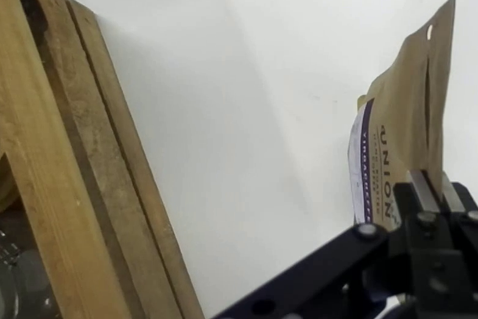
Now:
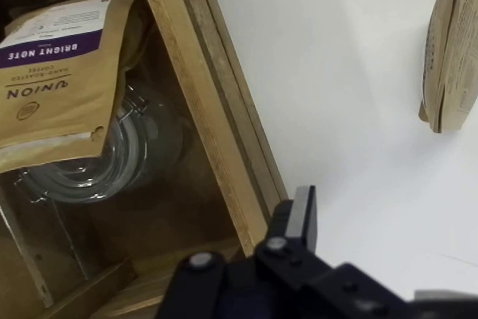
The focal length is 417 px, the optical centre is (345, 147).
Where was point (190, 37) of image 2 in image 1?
[63, 176]
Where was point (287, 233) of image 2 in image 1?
on the gripper
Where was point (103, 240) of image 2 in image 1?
out of view
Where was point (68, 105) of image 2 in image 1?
out of view
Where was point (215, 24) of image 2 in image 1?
[120, 147]
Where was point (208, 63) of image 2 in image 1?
[93, 202]
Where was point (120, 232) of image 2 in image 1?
out of view
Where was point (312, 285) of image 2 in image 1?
on the gripper
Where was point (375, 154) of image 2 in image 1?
hidden
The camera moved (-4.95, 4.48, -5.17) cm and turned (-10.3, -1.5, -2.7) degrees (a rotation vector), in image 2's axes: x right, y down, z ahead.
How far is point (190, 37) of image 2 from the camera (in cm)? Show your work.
In image 1: (63, 176)
Lens distortion: small
With the camera's turn undone = (63, 176) rotated by (10.3, 1.5, 2.7) degrees = (78, 88)
Shift in x = 78 - 190 = -112 px
Pixels from centre = 78 - 345 = -267 px
Depth = (focal length * move right - pixels from centre * move ahead) / shift = (417 * (-4.95) - (-267) * (-5.17)) / (-112) = (-2064.15 - 1380.39) / (-112) = -3444.54 / (-112) = 30.8 cm
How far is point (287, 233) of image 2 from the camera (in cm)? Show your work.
In image 1: it moves with the camera, so can't triangulate
Depth by eye: about 12.2 cm
